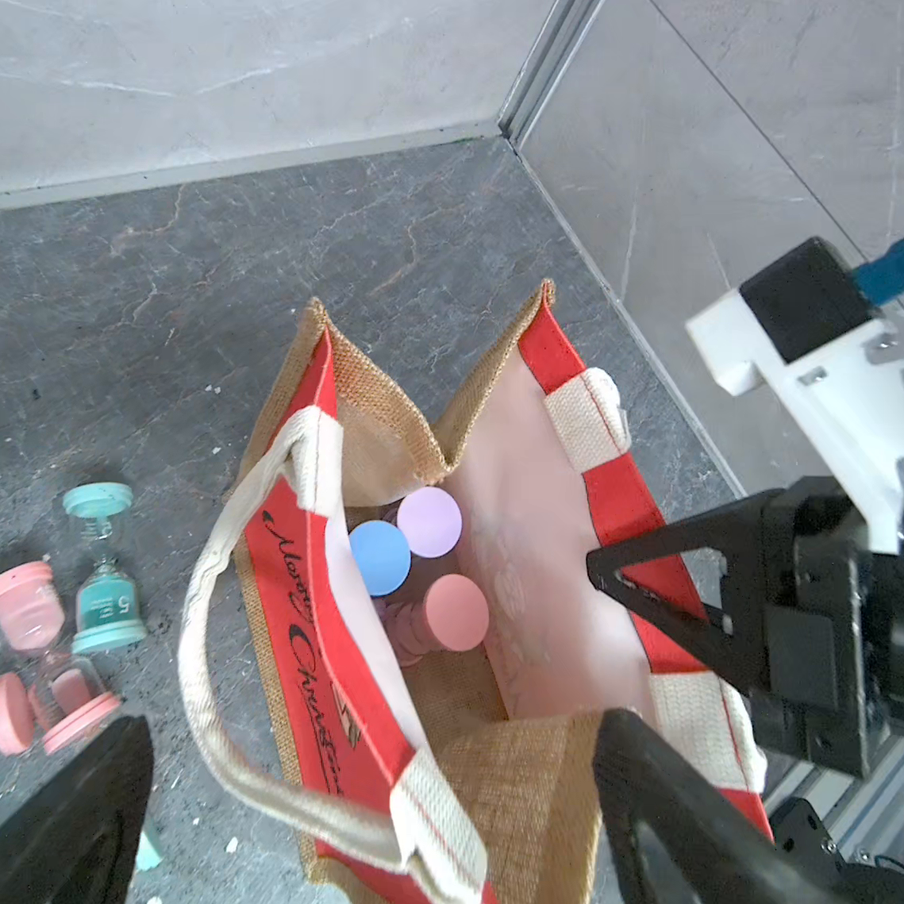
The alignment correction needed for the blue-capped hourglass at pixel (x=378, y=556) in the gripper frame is 0.3 centimetres right and 11.0 centimetres down.
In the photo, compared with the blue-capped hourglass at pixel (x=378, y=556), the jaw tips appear lower.
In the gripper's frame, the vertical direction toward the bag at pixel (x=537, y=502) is down.
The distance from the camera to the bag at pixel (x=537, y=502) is 28.6 centimetres.
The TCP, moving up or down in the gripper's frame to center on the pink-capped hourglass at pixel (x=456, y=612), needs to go 14.8 centimetres down.
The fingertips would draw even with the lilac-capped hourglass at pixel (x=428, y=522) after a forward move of 21.8 centimetres.
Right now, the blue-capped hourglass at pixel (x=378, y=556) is 22.4 centimetres from the gripper tips.
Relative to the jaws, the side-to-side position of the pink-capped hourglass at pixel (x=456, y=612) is 5.1 centimetres right.
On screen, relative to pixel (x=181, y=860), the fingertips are higher.
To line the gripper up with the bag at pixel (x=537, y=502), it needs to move 8.7 centimetres right.
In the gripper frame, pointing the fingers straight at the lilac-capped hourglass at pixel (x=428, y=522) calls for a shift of 3.4 centimetres right and 10.2 centimetres down.
